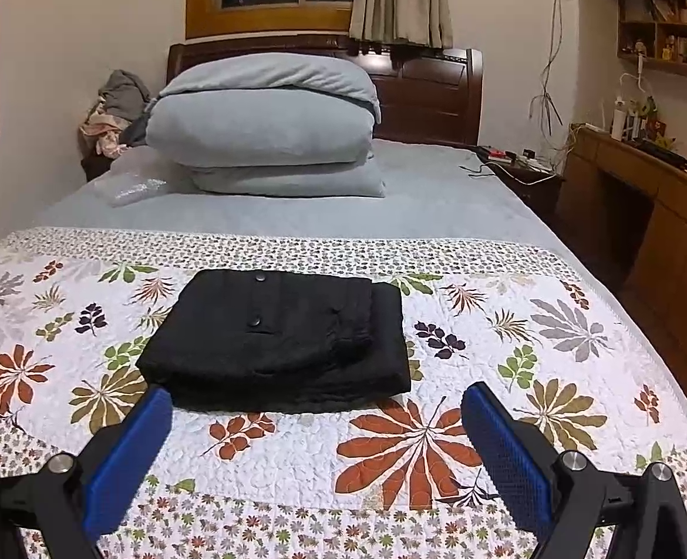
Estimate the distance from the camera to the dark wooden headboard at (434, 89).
Depth: 177.6 centimetres.

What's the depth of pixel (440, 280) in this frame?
Approximately 69.2 centimetres.

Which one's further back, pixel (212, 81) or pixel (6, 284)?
It would be pixel (212, 81).

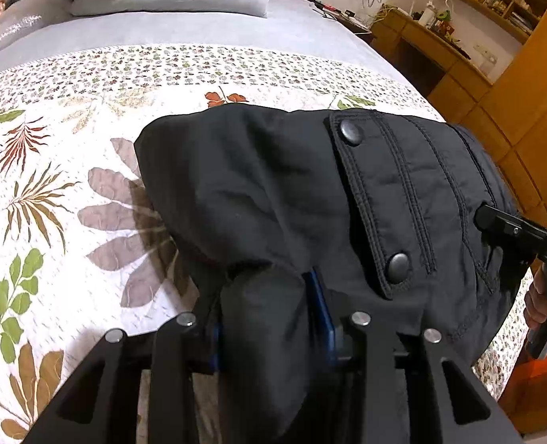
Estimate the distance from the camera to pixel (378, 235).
Depth: 12.2 centimetres.

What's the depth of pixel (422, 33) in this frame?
Approximately 116.3 centimetres.

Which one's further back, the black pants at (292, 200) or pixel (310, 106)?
It would be pixel (310, 106).

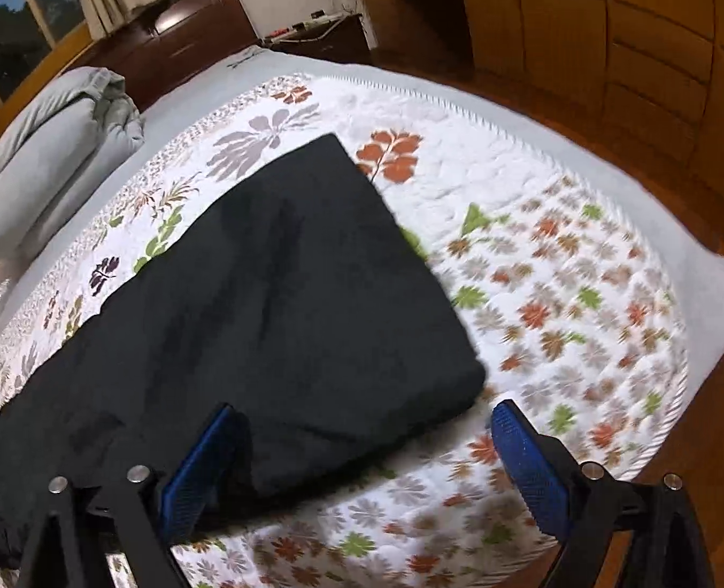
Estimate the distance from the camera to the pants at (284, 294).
Depth: 15.1 centimetres.

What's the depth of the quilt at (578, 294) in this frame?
Approximately 13.1 centimetres.

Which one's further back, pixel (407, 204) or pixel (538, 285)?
It would be pixel (407, 204).

